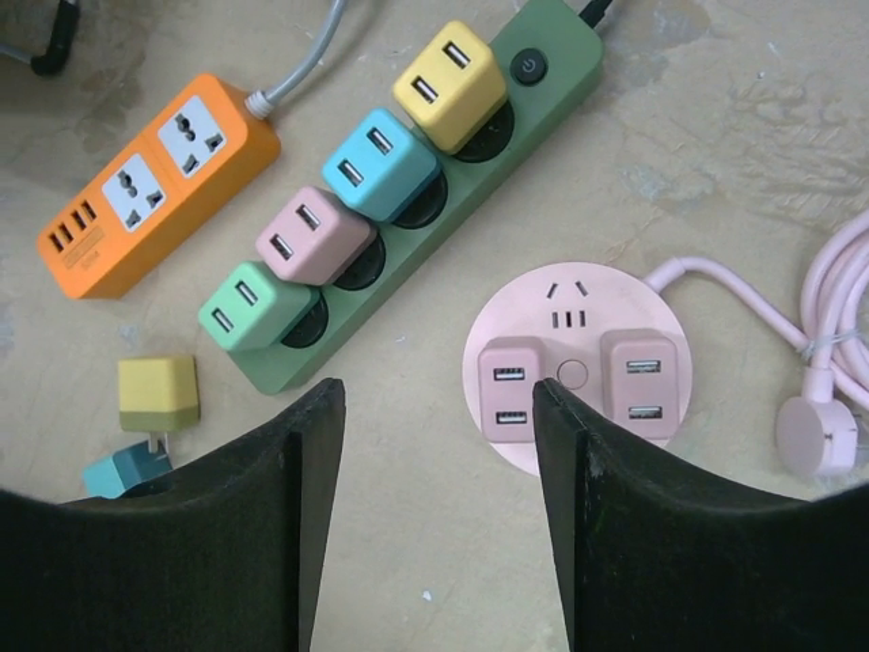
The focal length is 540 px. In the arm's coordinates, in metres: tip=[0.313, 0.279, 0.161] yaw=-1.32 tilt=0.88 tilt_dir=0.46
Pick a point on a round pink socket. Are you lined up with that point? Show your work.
Round pink socket: pixel (565, 304)
Where the gripper would land if lowered vertically: (484, 365)
Offset right in the picture ≈ 0.031 m
Offset up in the picture ≈ 0.026 m
Picture right, in the arm's axes = (cos(yaw), sin(yaw)) = (cos(-1.32), sin(-1.32)) = (0.248, -0.969)
Picture up, in the arm's axes = (-sin(yaw), cos(yaw)) = (0.969, 0.248)
Move = offset right · picture right + offset up · picture up = 0.031 · (0.248, -0.969) + 0.026 · (0.969, 0.248) = (0.033, -0.024) m
Goal = tip + move = (0.313, 0.279) + (0.033, -0.024) = (0.346, 0.255) m
Length of the move = √(0.033² + (-0.024)²) = 0.041 m
Lined up (within 0.02 m)? 0.041 ≥ 0.02, so no
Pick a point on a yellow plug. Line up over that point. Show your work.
Yellow plug: pixel (451, 88)
Where the gripper would land if lowered vertically: (484, 365)
Offset right in the picture ≈ -0.012 m
Offset up in the picture ≈ 0.110 m
Picture right, in the arm's axes = (cos(yaw), sin(yaw)) = (cos(-1.32), sin(-1.32)) = (0.248, -0.969)
Picture up, in the arm's axes = (-sin(yaw), cos(yaw)) = (0.969, 0.248)
Move = offset right · picture right + offset up · picture up = -0.012 · (0.248, -0.969) + 0.110 · (0.969, 0.248) = (0.104, 0.039) m
Goal = tip + move = (0.313, 0.279) + (0.104, 0.039) = (0.417, 0.318) m
Length of the move = √(0.104² + 0.039²) = 0.111 m
Lined up before moving (within 0.02 m)? 0.111 ≥ 0.02, so no
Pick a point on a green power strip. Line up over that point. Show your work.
Green power strip: pixel (547, 26)
Where the gripper would land if lowered vertically: (484, 365)
Offset right in the picture ≈ 0.023 m
Offset up in the picture ≈ 0.155 m
Picture right, in the arm's axes = (cos(yaw), sin(yaw)) = (cos(-1.32), sin(-1.32)) = (0.248, -0.969)
Picture up, in the arm's axes = (-sin(yaw), cos(yaw)) = (0.969, 0.248)
Move = offset right · picture right + offset up · picture up = 0.023 · (0.248, -0.969) + 0.155 · (0.969, 0.248) = (0.156, 0.016) m
Goal = tip + move = (0.313, 0.279) + (0.156, 0.016) = (0.469, 0.295) m
Length of the move = √(0.156² + 0.016²) = 0.157 m
Lined up before moving (within 0.02 m)? 0.157 ≥ 0.02, so no
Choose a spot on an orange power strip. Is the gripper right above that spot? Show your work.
Orange power strip: pixel (204, 148)
Where the gripper would land if lowered vertically: (484, 365)
Offset right in the picture ≈ -0.161 m
Offset up in the picture ≈ 0.112 m
Picture right, in the arm's axes = (cos(yaw), sin(yaw)) = (cos(-1.32), sin(-1.32)) = (0.248, -0.969)
Picture up, in the arm's axes = (-sin(yaw), cos(yaw)) = (0.969, 0.248)
Move = offset right · picture right + offset up · picture up = -0.161 · (0.248, -0.969) + 0.112 · (0.969, 0.248) = (0.069, 0.184) m
Goal = tip + move = (0.313, 0.279) + (0.069, 0.184) = (0.382, 0.463) m
Length of the move = √(0.069² + 0.184²) = 0.197 m
Lined up (within 0.02 m)? 0.197 ≥ 0.02, so no
